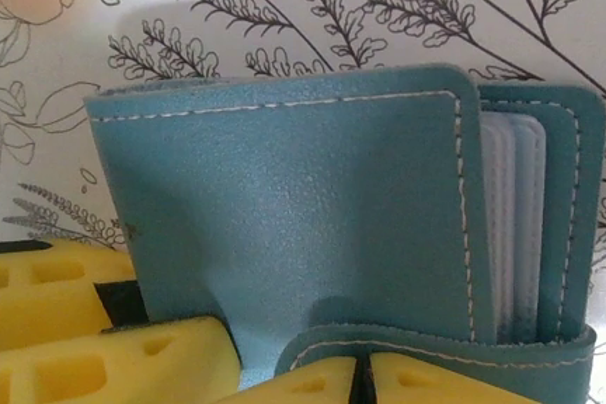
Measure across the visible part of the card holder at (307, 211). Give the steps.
Actual size ≈ 8.0 cm
Opposite edges: (114, 199), (590, 246)
Size in pixels = sqrt((590 - 114)^2 + (246 - 199)^2) = 478 px
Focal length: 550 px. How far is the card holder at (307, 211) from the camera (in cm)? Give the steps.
Distance from the camera = focal length * actual size / size in pixels = 550 * 8.0 / 478 = 9.2 cm
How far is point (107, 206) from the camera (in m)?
0.122
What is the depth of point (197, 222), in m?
0.094
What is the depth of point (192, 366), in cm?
9.3
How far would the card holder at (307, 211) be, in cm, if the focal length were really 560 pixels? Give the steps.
Distance from the camera = focal length * actual size / size in pixels = 560 * 8.0 / 478 = 9.4 cm
